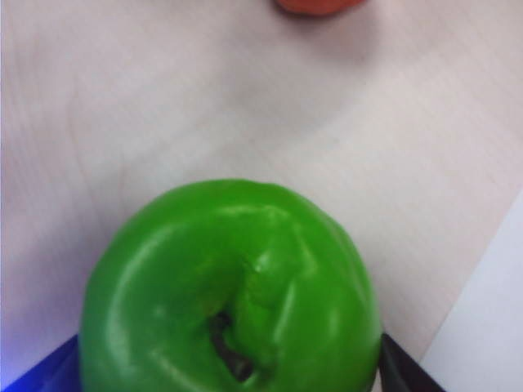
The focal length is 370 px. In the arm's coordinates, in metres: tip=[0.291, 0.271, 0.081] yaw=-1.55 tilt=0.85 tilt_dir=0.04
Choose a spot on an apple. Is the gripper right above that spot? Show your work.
Apple: pixel (229, 287)
Going straight down, the gripper lands at: (231, 339)
Gap right in the picture ≈ 0.000 m
Gap up in the picture ≈ 0.012 m
Picture right, in the arm's axes = (cos(yaw), sin(yaw)) = (cos(-1.55), sin(-1.55)) = (0.021, -1.000)
Picture up, in the arm's axes = (-sin(yaw), cos(yaw)) = (1.000, 0.021)
Move = gap right × picture right + gap up × picture up = 0.000 × (0.021, -1.000) + 0.012 × (1.000, 0.021) = (0.012, 0.000) m
Target = tip + move = (0.291, 0.271) + (0.012, 0.000) = (0.303, 0.271) m
Length of the move = √(0.012² + 0.000²) = 0.012 m
Lined up (within 0.02 m)? 0.012 < 0.02, so yes
